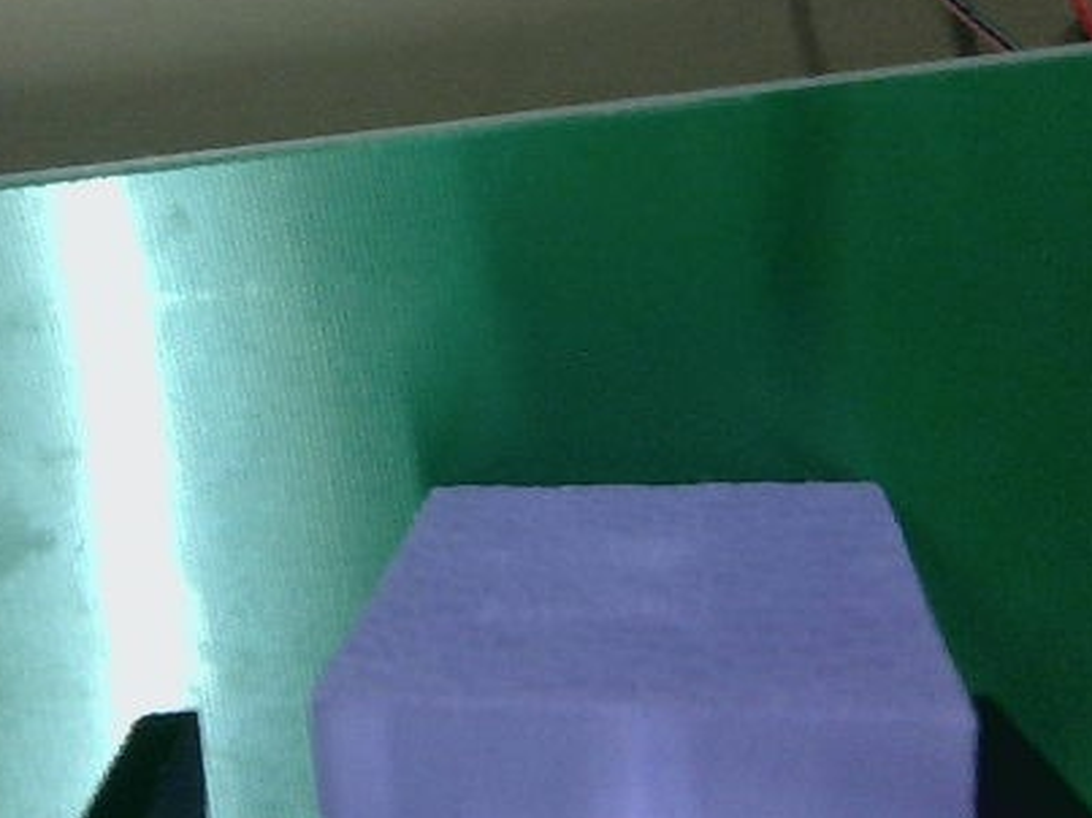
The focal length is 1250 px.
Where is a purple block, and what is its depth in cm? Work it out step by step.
Location: (643, 708)
Edge pixels: (315, 708), (974, 708)
Size in the image = 974 − 315 = 659 px
Physical size ≈ 6.2 cm
Distance = focal length × physical size ÷ size in the image = 1250 × 6.2 ÷ 659 = 11.8 cm
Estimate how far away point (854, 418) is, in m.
0.159
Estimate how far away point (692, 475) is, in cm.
16.4
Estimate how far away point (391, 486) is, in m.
0.172
